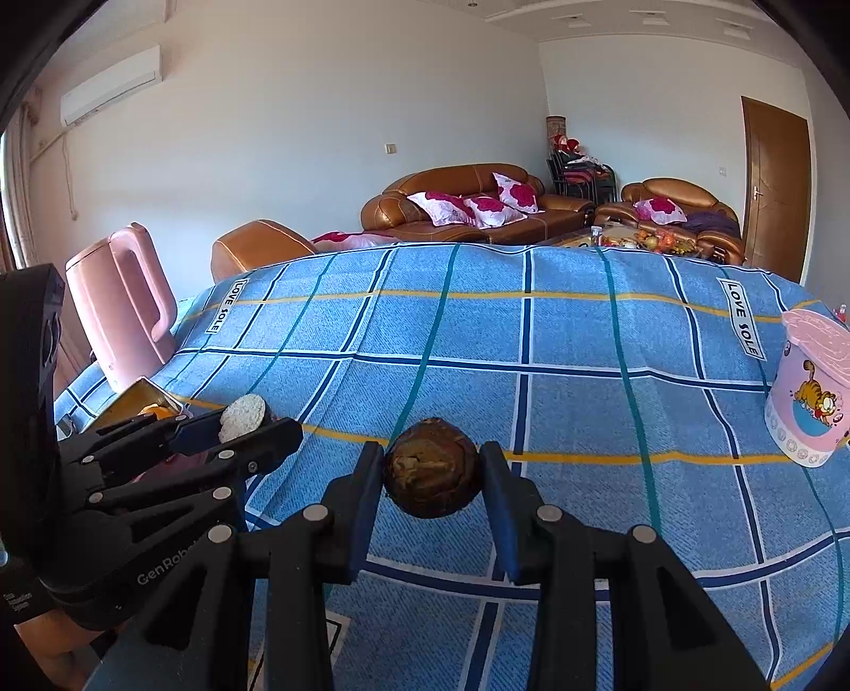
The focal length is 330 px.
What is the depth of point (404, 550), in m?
0.143
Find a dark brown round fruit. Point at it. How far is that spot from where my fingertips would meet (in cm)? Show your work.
Where the fingertips would meet: at (431, 456), depth ≈ 12.9 cm
Dark brown round fruit: at (433, 474), depth ≈ 10.5 cm
Forward = object depth - fingertip depth = 10.5 - 12.9 = -2.4 cm
Right of the fingertips ≈ 0.1 cm
Down from the fingertips ≈ 0.0 cm
Straight-line distance = sqrt(forward^2 + right^2 + down^2) = sqrt((-2.4)^2 + 0.1^2 + 0.0^2) = 2.4 cm
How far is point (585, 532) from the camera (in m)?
0.066
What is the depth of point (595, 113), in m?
2.674
